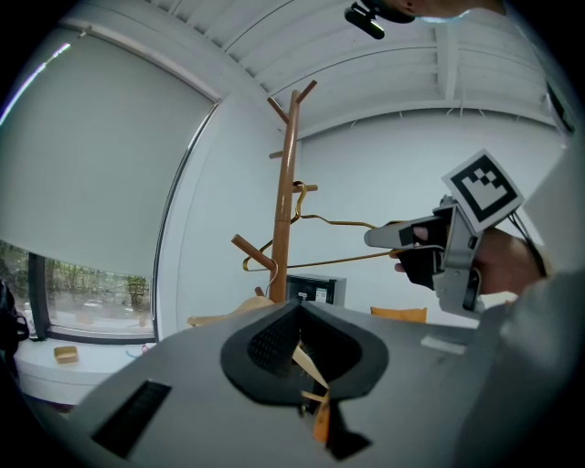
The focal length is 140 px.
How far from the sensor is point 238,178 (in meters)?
1.054

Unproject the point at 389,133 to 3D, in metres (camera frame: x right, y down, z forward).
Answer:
(0.997, -1.038, 1.081)

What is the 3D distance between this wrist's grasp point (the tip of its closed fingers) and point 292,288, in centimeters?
84.4

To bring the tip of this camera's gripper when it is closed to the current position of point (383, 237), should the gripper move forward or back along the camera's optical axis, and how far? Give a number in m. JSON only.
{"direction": "forward", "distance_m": 0.044}

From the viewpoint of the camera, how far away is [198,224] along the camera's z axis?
2.603 ft

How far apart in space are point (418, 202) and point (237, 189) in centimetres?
148.3

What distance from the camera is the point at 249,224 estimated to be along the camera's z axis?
1136mm

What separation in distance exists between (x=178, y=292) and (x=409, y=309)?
148.7 centimetres

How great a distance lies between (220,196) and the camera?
3.047ft

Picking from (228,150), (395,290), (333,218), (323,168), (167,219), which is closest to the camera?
(167,219)

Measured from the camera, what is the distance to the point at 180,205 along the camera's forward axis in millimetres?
694

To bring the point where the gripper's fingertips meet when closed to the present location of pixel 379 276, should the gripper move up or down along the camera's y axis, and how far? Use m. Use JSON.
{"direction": "down", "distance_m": 0.287}

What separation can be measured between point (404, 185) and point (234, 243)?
4.444 ft

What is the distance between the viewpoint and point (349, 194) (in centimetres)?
122.2

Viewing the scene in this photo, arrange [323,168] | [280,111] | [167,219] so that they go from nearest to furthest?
[280,111] → [167,219] → [323,168]

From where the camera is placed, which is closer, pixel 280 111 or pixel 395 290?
pixel 280 111

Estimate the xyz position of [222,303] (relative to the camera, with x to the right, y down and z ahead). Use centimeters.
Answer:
(-52.3, 51.1, 87.9)

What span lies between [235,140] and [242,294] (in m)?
1.317

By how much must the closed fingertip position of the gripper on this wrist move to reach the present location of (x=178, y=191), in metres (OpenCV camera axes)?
(-0.717, -0.310, 0.573)

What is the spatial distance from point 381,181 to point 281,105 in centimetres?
147.1

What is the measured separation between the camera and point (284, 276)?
0.255 meters

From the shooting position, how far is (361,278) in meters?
1.025

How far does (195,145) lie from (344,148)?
1439mm

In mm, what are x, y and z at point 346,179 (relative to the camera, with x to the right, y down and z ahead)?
(520, -530, 1264)

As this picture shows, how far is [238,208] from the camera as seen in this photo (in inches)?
41.38

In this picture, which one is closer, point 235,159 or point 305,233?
point 235,159
